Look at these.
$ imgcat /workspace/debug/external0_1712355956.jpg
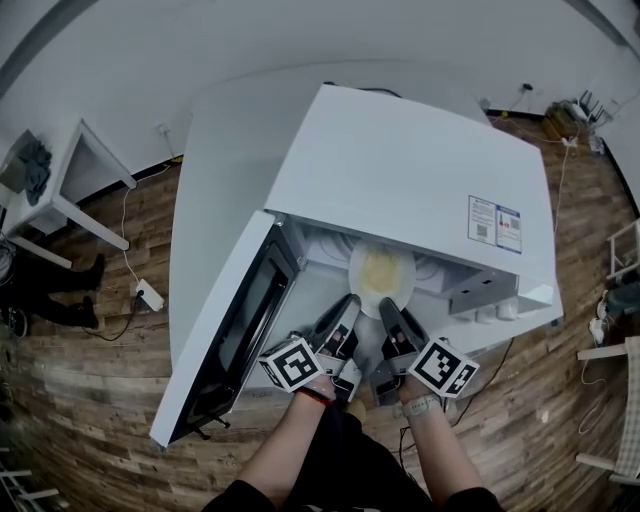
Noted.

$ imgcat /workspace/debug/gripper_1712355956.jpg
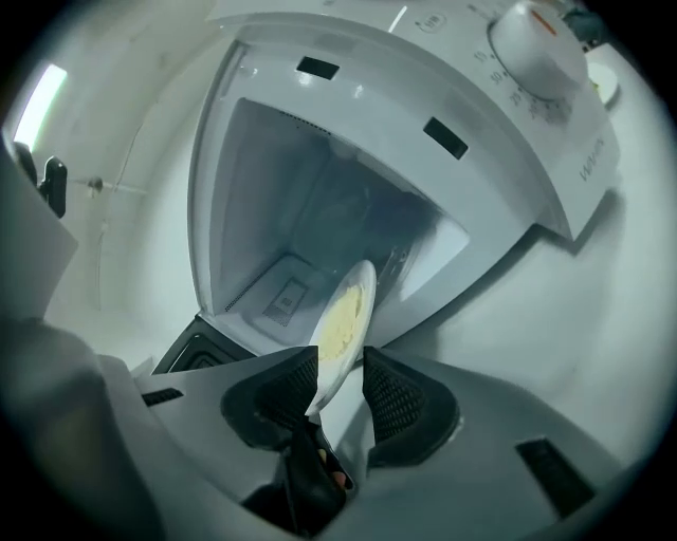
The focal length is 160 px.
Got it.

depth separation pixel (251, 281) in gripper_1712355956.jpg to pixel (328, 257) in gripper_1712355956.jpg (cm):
12.4
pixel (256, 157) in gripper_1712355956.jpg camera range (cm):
12.1
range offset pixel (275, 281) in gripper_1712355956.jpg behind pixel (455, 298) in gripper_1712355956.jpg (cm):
22.9
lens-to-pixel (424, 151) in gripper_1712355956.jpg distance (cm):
6.6
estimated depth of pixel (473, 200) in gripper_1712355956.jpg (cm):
7.1
